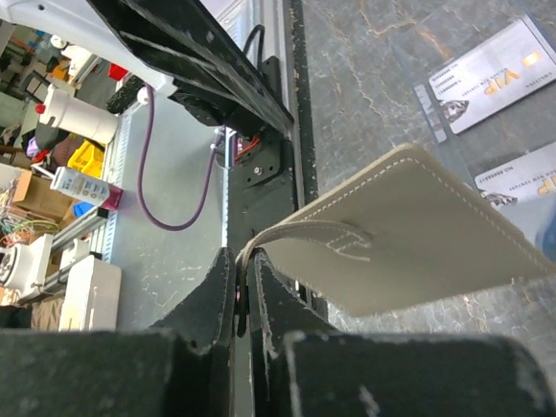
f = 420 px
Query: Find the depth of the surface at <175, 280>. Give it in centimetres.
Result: Somewhere near 60.8 centimetres.
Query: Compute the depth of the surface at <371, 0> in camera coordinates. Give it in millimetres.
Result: It's 511 millimetres away.
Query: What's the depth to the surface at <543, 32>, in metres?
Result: About 0.354 metres.
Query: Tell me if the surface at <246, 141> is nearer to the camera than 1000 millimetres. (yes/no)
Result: Yes
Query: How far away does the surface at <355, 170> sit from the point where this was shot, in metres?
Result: Roughly 0.448 metres from the viewpoint.
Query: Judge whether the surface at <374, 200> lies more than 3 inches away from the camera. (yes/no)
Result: Yes
